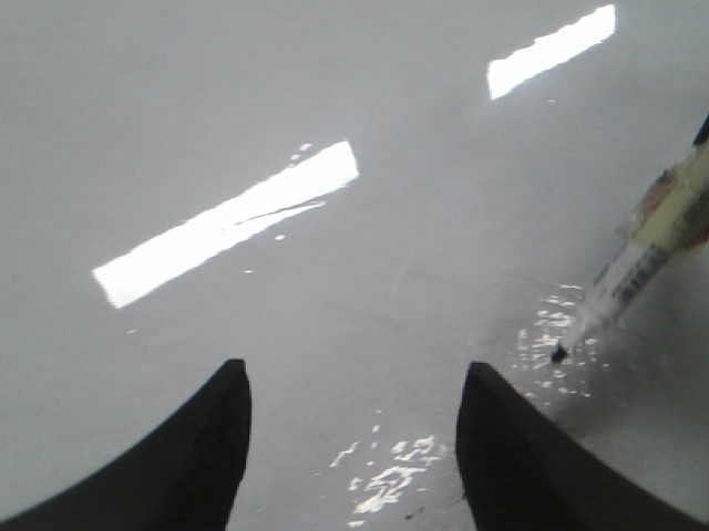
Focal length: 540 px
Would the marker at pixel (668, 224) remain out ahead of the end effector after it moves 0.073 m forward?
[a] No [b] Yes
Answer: [b]
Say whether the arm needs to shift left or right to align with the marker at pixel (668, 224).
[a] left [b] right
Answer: [b]
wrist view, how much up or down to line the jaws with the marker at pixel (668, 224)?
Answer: 0.003 m up.
